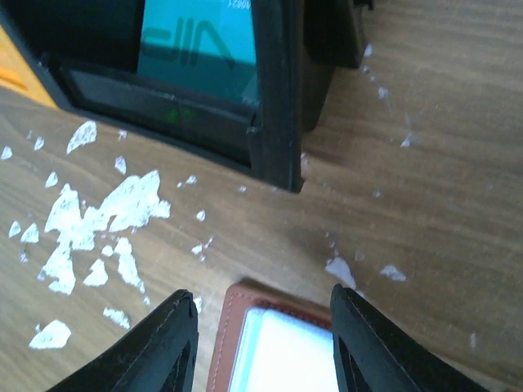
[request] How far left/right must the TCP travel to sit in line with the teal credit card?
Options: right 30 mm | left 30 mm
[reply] left 30 mm
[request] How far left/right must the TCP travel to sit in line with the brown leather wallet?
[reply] left 7 mm
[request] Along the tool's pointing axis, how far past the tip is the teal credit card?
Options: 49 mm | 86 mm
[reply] 86 mm
